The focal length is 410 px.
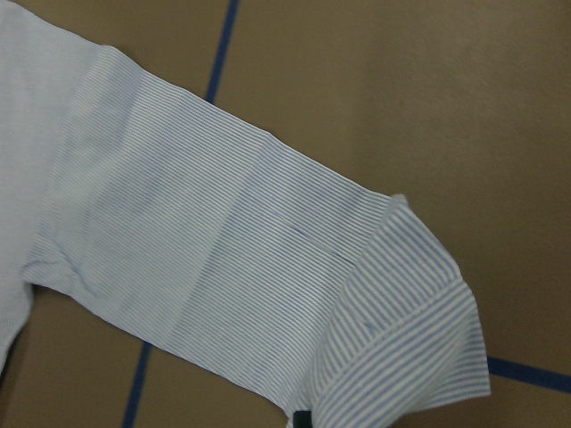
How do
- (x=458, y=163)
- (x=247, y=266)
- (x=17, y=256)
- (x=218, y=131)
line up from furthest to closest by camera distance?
(x=17, y=256) → (x=218, y=131) → (x=247, y=266) → (x=458, y=163)

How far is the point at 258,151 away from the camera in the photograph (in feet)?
1.02

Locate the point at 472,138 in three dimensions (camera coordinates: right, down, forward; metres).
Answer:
(0.123, -0.049, 0.273)

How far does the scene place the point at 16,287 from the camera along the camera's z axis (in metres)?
0.34

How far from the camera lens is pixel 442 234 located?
0.875ft

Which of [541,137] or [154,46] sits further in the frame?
[154,46]

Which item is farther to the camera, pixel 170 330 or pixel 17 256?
pixel 17 256

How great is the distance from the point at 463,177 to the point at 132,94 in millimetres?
270

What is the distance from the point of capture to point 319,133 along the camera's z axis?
0.30 m

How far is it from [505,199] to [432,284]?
10.7 cm

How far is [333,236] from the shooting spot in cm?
28.3

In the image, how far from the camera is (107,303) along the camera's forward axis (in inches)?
12.55

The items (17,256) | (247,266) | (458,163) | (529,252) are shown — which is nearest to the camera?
(529,252)

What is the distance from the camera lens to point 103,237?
33.1 cm

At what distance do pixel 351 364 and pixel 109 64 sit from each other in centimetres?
32.6

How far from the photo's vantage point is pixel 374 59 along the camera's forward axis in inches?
11.85

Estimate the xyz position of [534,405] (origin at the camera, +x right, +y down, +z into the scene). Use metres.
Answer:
(0.142, 0.110, 0.234)

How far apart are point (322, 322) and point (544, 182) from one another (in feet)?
0.54

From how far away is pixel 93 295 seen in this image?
0.32m

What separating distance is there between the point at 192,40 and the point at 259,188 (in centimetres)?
14.6

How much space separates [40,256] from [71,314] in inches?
2.31

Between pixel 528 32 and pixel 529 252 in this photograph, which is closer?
pixel 529 252

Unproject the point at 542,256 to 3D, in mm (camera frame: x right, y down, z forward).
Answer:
(155, 27, 250)
